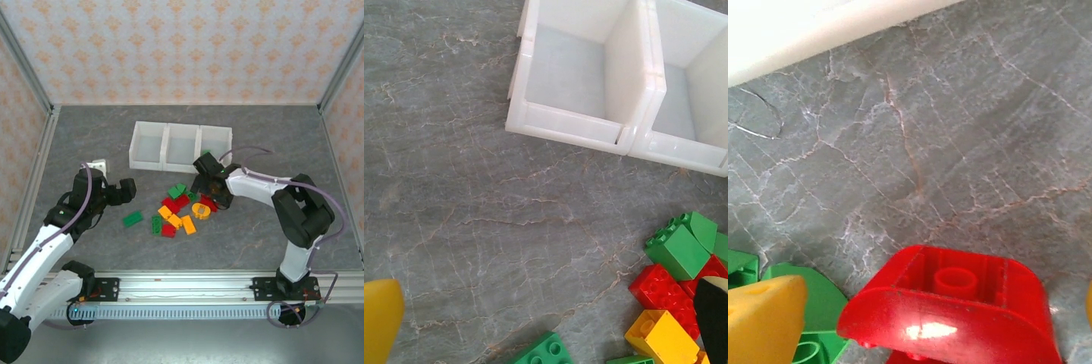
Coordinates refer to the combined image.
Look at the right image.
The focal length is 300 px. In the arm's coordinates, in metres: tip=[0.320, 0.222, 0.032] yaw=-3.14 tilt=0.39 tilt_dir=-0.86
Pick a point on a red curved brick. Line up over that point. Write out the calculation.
Red curved brick: pixel (951, 304)
Going straight down, the gripper lands at: (947, 291)
Error right in the image ≈ 0.006 m
Error up in the image ≈ 0.010 m, ignoring height (the point only appears below the landing spot because of the viewpoint)
Image right, in the arm's axes = (cos(yaw), sin(yaw)) = (cos(-3.14), sin(-3.14)) = (-1.000, -0.002)
Image up, in the arm's axes = (-sin(yaw), cos(yaw)) = (0.002, -1.000)
Move = error right * image right + error up * image up = 0.006 * (-1.000, -0.002) + 0.010 * (0.002, -1.000) = (-0.006, -0.010) m
Goal = tip + move = (0.320, 0.222) + (-0.006, -0.010) = (0.314, 0.212) m
Length of the move = sqrt((-0.006)^2 + (-0.010)^2) = 0.012 m
Already lined up (within 0.02 m)? 0.012 < 0.02, so yes
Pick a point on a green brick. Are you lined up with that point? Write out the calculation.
Green brick: pixel (815, 319)
Going straight down, the gripper lands at: (947, 291)
Error right in the image ≈ -0.046 m
Error up in the image ≈ -0.015 m
Image right, in the arm's axes = (cos(yaw), sin(yaw)) = (cos(-3.14), sin(-3.14)) = (-1.000, -0.002)
Image up, in the arm's axes = (-sin(yaw), cos(yaw)) = (0.002, -1.000)
Move = error right * image right + error up * image up = -0.046 * (-1.000, -0.002) + (-0.015) * (0.002, -1.000) = (0.046, 0.015) m
Goal = tip + move = (0.320, 0.222) + (0.046, 0.015) = (0.366, 0.237) m
Length of the move = sqrt(0.046^2 + 0.015^2) = 0.048 m
Lined up (within 0.02 m)? 0.048 >= 0.02, so no
